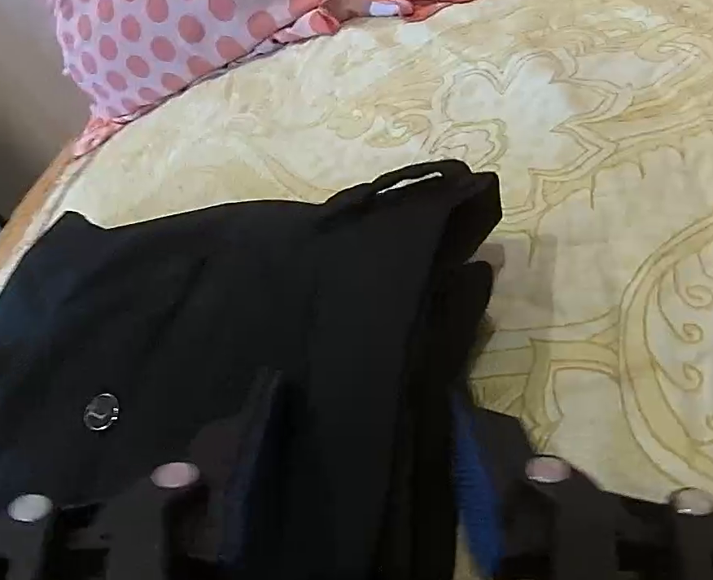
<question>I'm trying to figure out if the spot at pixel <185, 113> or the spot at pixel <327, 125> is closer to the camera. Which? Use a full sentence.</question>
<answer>Of the two, the spot at pixel <185, 113> and the spot at pixel <327, 125>, the one nearest the camera is the spot at pixel <327, 125>.</answer>
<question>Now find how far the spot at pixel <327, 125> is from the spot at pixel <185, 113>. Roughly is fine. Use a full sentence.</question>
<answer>The estimated distance from the spot at pixel <327, 125> to the spot at pixel <185, 113> is 21 cm.</answer>
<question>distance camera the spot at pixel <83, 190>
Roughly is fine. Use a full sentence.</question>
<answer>The range from the camera to the spot at pixel <83, 190> is 45 cm.</answer>
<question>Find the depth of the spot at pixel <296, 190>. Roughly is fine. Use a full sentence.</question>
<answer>The spot at pixel <296, 190> appears at a camera distance of 23 cm.</answer>
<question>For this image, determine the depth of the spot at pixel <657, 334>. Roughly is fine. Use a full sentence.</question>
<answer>In this image, the depth of the spot at pixel <657, 334> is roughly 11 cm.</answer>
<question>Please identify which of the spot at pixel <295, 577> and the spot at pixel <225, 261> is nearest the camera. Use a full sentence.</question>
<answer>For the spot at pixel <295, 577> versus the spot at pixel <225, 261>, closer to the camera is the spot at pixel <295, 577>.</answer>
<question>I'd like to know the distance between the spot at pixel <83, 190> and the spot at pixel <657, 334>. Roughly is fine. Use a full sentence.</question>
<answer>Going straight from the spot at pixel <83, 190> to the spot at pixel <657, 334> covers 50 cm.</answer>
